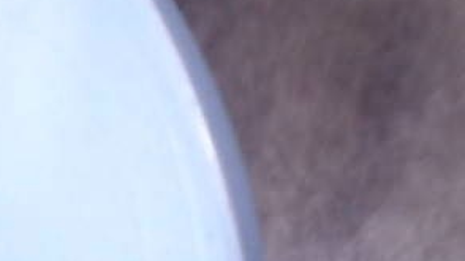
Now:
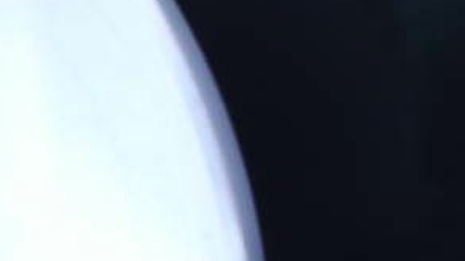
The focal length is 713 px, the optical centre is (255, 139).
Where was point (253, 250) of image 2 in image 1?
moved
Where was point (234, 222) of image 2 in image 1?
moved
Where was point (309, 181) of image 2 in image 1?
out of view
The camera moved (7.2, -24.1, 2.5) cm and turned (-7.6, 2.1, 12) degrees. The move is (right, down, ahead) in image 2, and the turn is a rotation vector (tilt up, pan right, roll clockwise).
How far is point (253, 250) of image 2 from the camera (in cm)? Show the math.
In image 1: it moved, so can't triangulate
Depth by eye ≈ 10.0 cm
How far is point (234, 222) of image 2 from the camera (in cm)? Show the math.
In image 1: it moved, so can't triangulate
Depth by eye ≈ 9.7 cm
